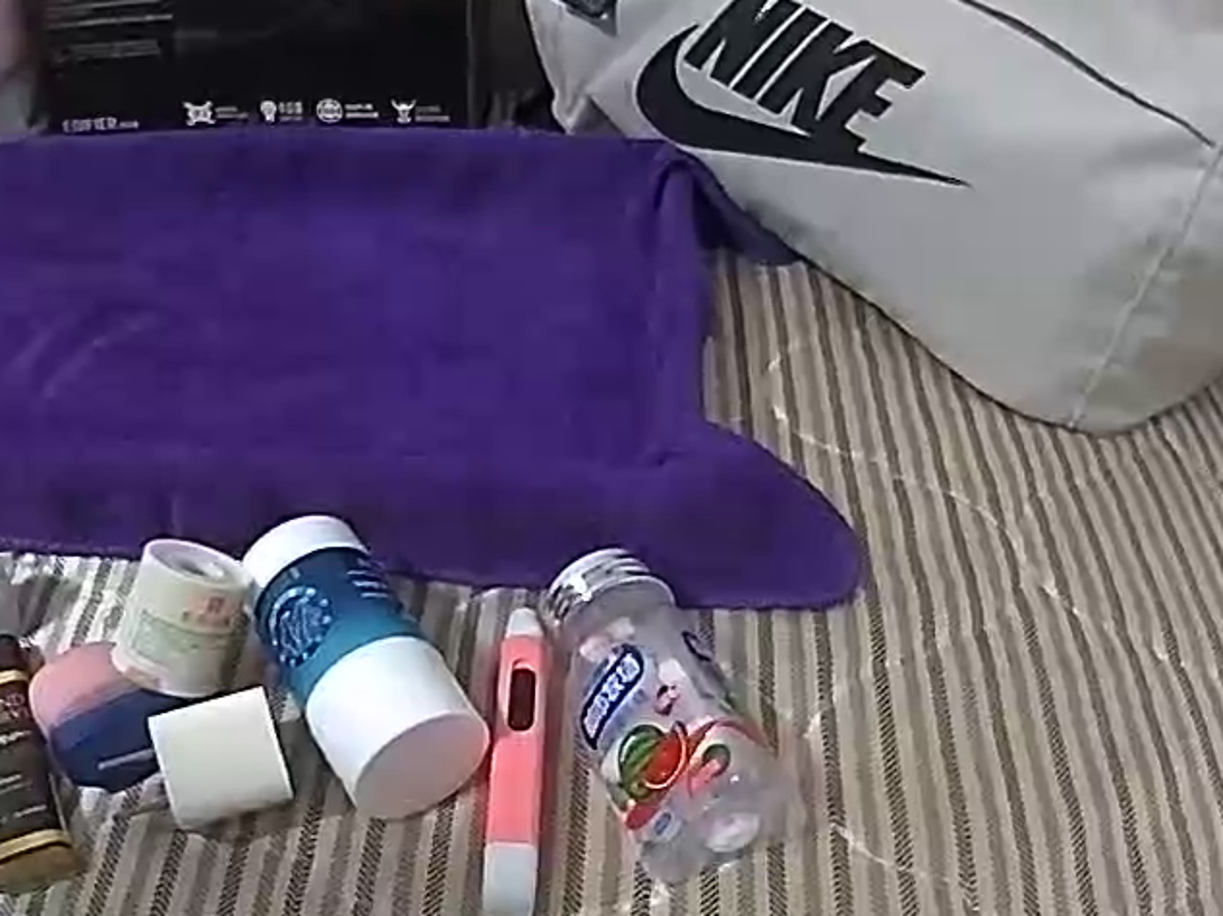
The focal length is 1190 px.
Imagine looking back at the camera from the far side of the scene. Would the brown bottle located at (14, 766) be on your right or left compared to the pink thermometer located at (518, 766)?

Right.

Tapping the pink thermometer located at (518, 766) on its right side as the camera sees it: will that move the pink thermometer located at (518, 766) away from the white charger plug located at (221, 758)?

No.

To decrease the gap between the brown bottle located at (14, 766) and the white charger plug located at (221, 758) by moving only the brown bottle located at (14, 766), do I sweep it left or right in the image?

Right.

